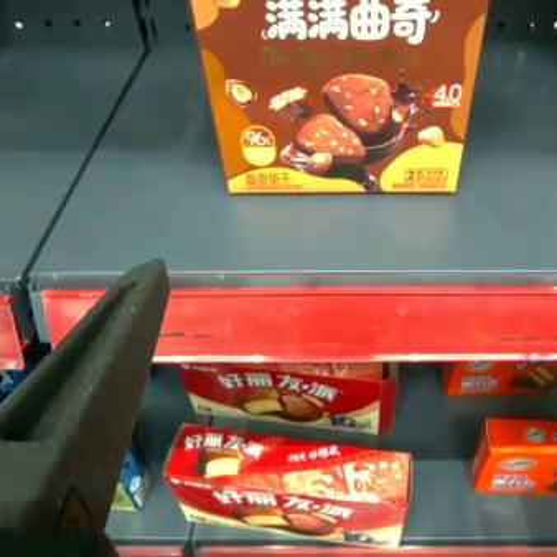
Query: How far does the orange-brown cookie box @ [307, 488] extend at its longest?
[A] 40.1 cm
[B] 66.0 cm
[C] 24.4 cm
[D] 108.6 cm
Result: [C]
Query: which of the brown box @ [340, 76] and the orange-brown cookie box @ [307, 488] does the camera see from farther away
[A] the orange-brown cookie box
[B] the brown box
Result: [A]
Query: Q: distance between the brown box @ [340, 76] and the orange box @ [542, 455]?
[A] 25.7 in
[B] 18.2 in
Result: [B]
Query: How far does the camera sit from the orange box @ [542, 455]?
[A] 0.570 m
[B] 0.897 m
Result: [A]
